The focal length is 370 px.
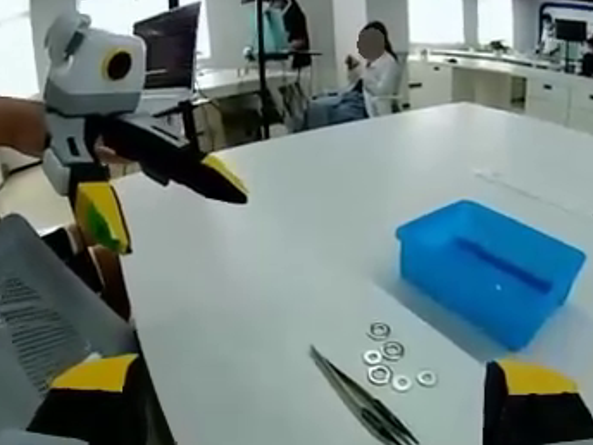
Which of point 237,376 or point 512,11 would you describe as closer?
point 237,376

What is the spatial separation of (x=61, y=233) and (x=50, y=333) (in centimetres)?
84.2

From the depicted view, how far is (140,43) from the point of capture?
0.23 meters

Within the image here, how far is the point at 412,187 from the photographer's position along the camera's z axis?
1.846 feet

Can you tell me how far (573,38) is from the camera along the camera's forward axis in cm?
328.4

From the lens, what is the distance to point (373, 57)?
2271 millimetres

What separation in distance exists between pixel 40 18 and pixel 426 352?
4730 millimetres

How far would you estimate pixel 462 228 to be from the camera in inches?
15.71

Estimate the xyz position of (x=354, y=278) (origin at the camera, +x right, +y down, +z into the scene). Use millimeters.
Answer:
(60, 59, 374)

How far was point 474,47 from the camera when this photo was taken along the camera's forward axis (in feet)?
15.76

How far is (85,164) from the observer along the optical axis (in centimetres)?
24.4

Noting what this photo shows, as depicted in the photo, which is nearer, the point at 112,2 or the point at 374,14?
the point at 112,2

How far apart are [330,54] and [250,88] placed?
98.97 inches

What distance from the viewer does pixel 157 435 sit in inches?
9.04

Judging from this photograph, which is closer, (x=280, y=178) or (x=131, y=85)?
(x=131, y=85)

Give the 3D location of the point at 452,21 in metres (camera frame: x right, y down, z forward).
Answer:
(2.372, -3.072, 4.616)

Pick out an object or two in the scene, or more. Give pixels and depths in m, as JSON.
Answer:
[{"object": "washers", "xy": [380, 373], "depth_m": 0.263}]

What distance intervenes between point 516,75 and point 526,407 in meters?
3.12
